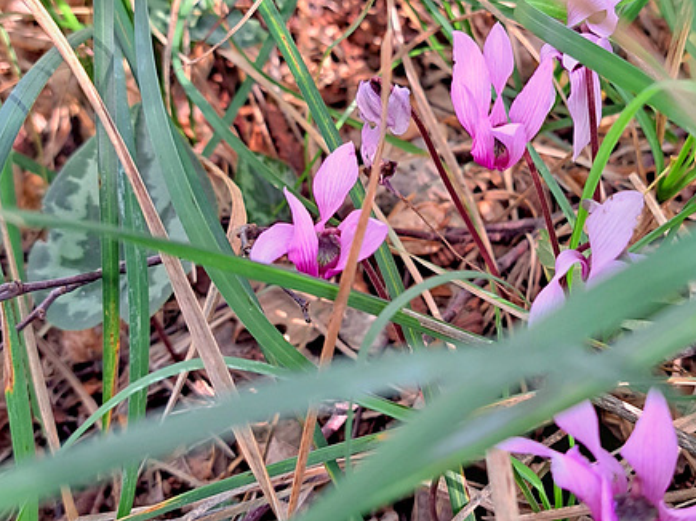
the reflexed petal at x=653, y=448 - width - 1cm.
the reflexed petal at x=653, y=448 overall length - 2cm.
